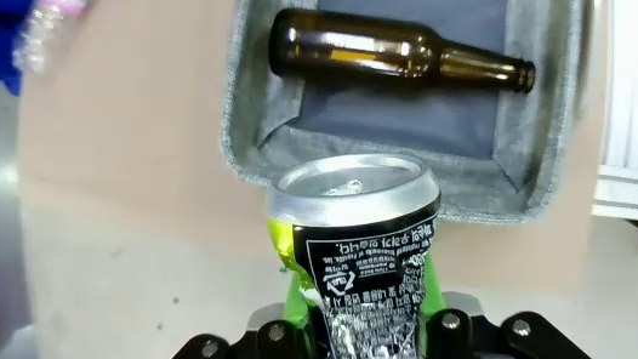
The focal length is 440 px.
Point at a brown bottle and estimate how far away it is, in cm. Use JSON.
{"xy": [400, 57], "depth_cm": 29.8}
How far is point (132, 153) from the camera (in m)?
0.389
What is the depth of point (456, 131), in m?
0.337
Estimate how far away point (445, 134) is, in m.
0.339
